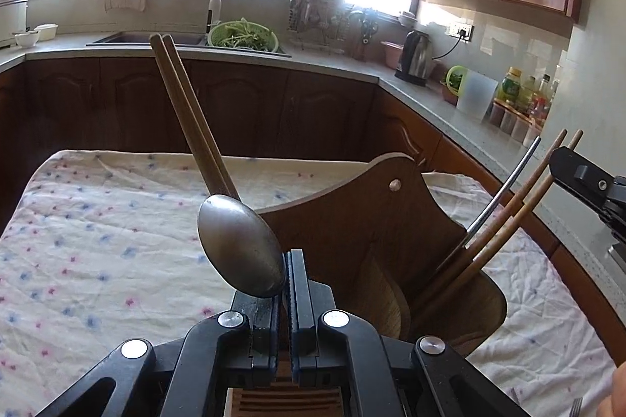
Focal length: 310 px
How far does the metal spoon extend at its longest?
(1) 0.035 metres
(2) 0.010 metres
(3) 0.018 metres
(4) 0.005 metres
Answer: 1
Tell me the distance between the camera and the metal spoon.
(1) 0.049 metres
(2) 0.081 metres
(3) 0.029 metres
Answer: 2
